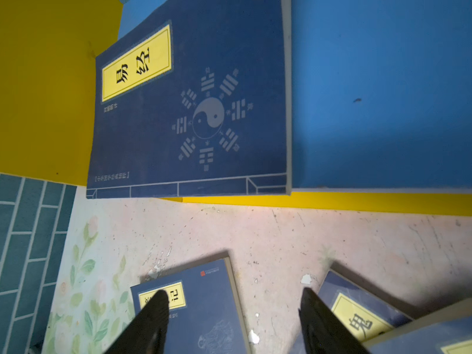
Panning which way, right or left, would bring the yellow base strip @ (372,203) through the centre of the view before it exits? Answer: right
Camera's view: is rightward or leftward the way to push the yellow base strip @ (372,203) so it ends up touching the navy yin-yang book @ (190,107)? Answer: leftward
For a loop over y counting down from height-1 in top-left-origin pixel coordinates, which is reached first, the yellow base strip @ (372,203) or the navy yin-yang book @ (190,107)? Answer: the yellow base strip
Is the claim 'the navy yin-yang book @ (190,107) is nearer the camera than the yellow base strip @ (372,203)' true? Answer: yes
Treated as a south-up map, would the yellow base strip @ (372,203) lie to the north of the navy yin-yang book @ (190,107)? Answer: yes
